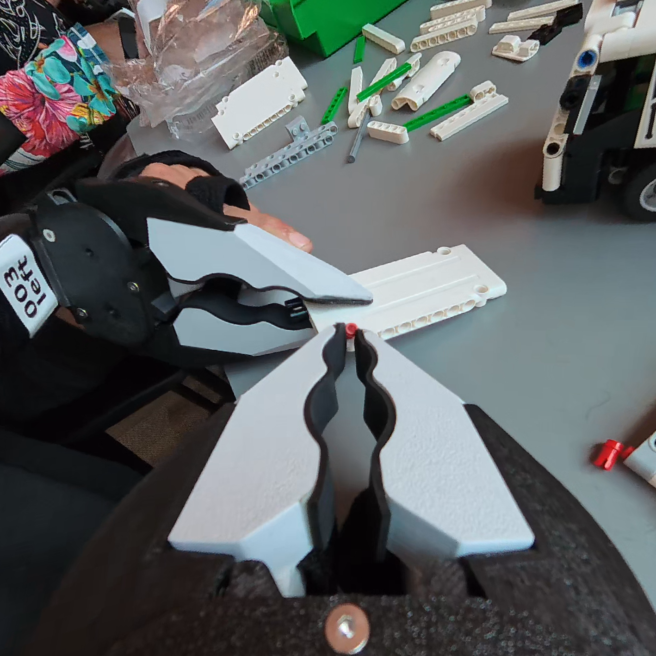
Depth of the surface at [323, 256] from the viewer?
245 millimetres
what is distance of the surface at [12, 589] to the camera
176 millimetres
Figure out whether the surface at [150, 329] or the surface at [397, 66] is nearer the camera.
the surface at [150, 329]
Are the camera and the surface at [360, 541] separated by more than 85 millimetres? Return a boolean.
true
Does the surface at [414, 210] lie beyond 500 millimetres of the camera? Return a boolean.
false
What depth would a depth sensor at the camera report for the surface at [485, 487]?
68 millimetres
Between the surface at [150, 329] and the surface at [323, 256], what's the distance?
110 millimetres
